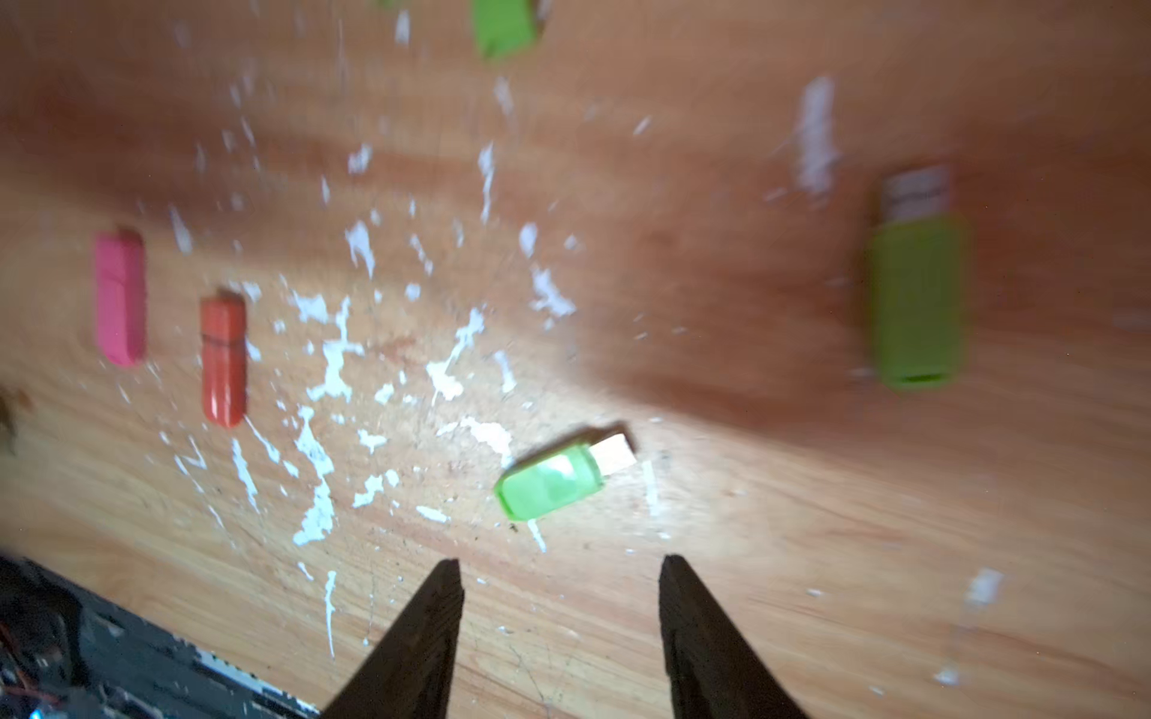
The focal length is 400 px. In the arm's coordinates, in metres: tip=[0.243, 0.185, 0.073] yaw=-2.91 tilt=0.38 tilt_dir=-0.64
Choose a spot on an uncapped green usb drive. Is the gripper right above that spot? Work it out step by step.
Uncapped green usb drive: at (551, 482)
Where the gripper would land: (605, 466)
Gap right in the image ≈ -0.020 m
Gap up in the image ≈ -0.007 m
Image right, in the arm's axes = (cos(yaw), sin(yaw)) = (cos(-2.91), sin(-2.91)) = (-0.973, -0.230)
Image up, in the arm's axes = (-sin(yaw), cos(yaw)) = (0.230, -0.973)
Move = gap right · image right + gap up · image up = -0.020 · (-0.973, -0.230) + (-0.007) · (0.230, -0.973) = (0.018, 0.011) m
Target = tip + move = (0.243, 0.185) + (0.018, 0.011) = (0.261, 0.196) m
Distance to move = √(0.018² + 0.011²) = 0.021 m
Lined up (within 0.02 m)? 0.021 ≥ 0.02, so no
